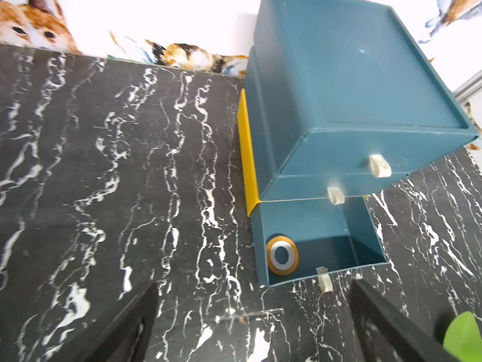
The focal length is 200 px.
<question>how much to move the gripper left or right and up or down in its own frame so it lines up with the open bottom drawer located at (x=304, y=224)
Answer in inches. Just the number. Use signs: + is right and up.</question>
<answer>[3.4, -5.7]</answer>
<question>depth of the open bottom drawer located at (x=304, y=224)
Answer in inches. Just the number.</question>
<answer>14.0</answer>
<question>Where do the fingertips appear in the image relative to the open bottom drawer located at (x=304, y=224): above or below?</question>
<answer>below</answer>
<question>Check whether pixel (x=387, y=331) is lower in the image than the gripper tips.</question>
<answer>yes</answer>
